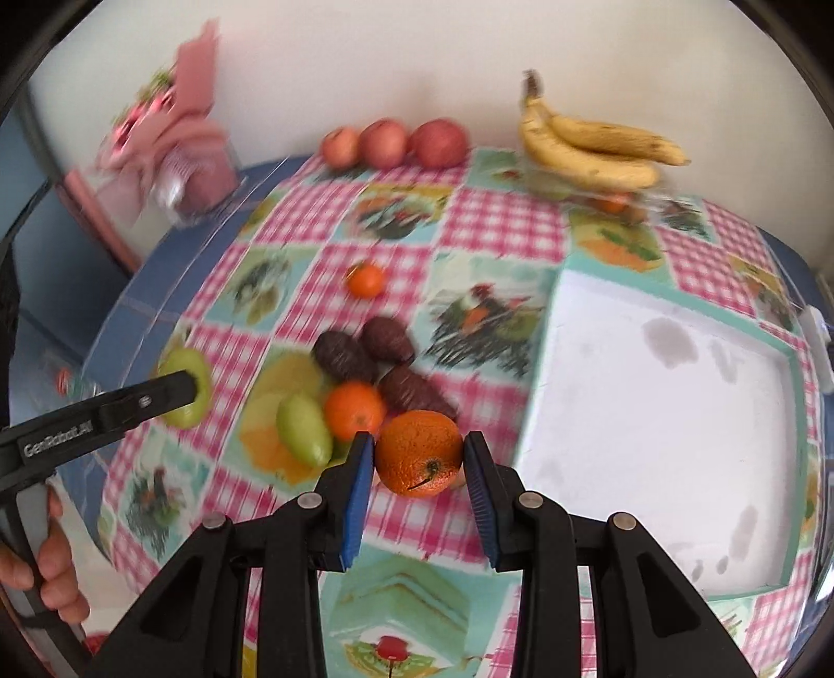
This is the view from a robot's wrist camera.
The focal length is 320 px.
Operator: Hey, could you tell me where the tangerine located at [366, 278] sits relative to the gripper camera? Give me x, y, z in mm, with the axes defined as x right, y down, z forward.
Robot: (-39, -64, 248)
